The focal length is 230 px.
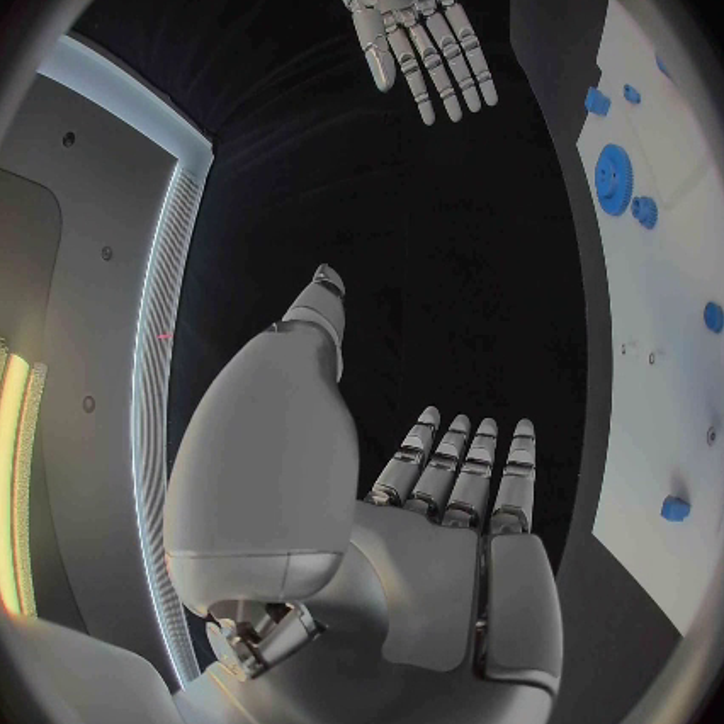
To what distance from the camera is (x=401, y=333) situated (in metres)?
0.594

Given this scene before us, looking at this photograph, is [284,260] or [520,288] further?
[284,260]

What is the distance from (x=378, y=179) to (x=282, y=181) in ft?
1.353

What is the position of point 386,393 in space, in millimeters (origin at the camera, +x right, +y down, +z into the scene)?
(64, 65, 600)

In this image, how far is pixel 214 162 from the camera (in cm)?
104.2

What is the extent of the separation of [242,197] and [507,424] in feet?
4.005

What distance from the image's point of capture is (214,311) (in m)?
0.887

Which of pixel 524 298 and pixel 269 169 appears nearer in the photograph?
pixel 524 298

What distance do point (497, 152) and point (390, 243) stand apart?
0.414m

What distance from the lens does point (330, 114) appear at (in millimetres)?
741

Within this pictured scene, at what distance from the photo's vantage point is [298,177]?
2.508 feet

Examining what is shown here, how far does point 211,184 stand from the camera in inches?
40.25

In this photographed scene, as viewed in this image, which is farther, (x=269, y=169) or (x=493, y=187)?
(x=269, y=169)

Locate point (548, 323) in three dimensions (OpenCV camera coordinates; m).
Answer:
(0.456, -0.078, 0.459)

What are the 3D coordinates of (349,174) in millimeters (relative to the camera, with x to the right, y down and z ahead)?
(-40, -505, 683)

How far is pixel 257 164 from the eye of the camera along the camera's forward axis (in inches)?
34.22

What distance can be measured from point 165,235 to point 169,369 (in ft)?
1.993

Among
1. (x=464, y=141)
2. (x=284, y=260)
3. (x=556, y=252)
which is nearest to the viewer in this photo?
(x=556, y=252)

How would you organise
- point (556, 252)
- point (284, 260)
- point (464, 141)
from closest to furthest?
1. point (556, 252)
2. point (464, 141)
3. point (284, 260)

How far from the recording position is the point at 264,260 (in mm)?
790

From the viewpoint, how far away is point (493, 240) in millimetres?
517

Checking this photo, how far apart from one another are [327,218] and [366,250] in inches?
7.14

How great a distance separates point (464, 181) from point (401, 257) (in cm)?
26.7
